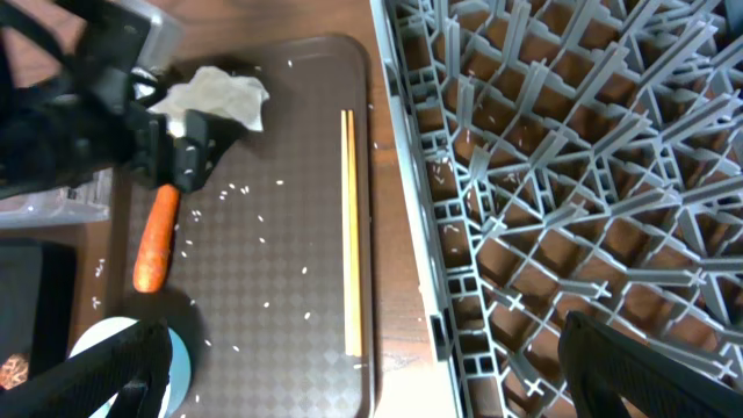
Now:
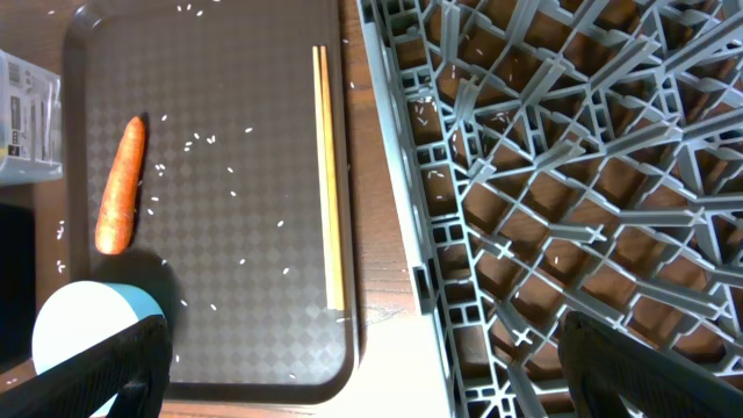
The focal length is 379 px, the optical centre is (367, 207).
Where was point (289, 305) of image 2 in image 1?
[309, 350]
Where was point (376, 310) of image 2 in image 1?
[392, 358]
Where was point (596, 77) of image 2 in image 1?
[598, 144]
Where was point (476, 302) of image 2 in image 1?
[490, 353]
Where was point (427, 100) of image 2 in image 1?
[444, 161]
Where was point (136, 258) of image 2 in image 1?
[167, 297]
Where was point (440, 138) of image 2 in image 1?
[456, 196]
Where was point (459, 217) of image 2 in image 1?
[473, 270]
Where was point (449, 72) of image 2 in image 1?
[464, 136]
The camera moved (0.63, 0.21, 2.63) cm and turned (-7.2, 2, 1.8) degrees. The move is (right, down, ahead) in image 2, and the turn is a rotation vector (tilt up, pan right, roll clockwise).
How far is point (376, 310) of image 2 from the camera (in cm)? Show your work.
Match in image 1: (392, 358)
Lens distortion: small
Without the rotation = (392, 358) rotated by (7.2, -2, -1.8) degrees = (382, 304)
Parallax in x = 382 - 376 = 6 px, too small to triangulate
Estimated depth: about 33.4 cm
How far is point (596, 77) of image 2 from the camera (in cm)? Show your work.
Match in image 1: (598, 144)
Lens distortion: small
Without the rotation = (598, 144) rotated by (7.2, -2, -1.8) degrees = (584, 88)
Parallax in x = 584 - 596 = -12 px
Pixels from centre = 584 - 367 = 217 px
Depth = (focal length * move right - pixels from centre * move ahead) / parallax = (379 * 0.63 - 217 * 2.63) / (-12) = (238.77 - 570.71) / (-12) = -331.94 / (-12) = 27.7 cm
